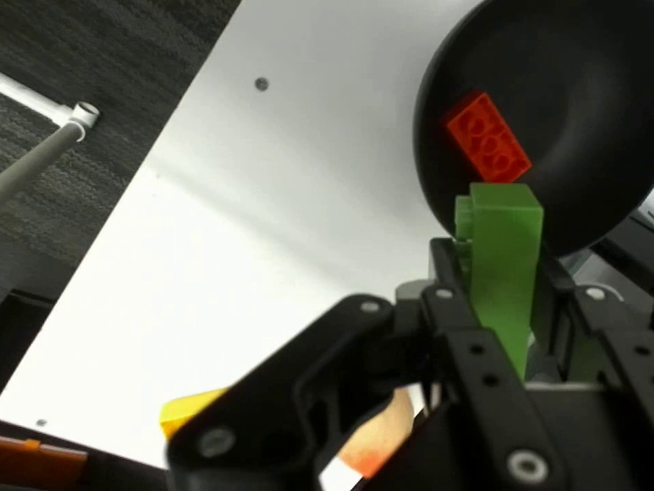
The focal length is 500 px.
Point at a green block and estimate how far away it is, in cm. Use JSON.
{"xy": [507, 232], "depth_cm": 16.0}
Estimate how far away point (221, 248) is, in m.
0.350
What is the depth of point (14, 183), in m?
0.736
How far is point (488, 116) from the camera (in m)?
0.319
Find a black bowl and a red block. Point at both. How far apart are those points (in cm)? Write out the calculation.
Black bowl: pixel (593, 85), depth ≈ 34.1 cm
Red block: pixel (488, 137), depth ≈ 32.3 cm
Difference in the image plane ≈ 8.4 cm
Depth difference = 34.1 - 32.3 = 1.8 cm
Total distance = √(difference in the image plane² + depth difference²) = √(8.4² + 1.8²) = 8.6 cm
